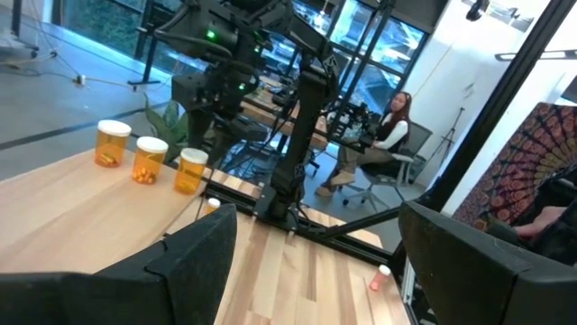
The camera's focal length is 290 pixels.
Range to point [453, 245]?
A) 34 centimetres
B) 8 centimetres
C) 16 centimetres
B)
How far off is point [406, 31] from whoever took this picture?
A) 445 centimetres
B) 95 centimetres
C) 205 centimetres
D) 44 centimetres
A)
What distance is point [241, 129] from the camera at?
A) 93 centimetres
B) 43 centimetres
B)
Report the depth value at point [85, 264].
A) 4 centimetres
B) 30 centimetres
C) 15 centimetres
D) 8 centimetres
B)
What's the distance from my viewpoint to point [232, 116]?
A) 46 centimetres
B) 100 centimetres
A)
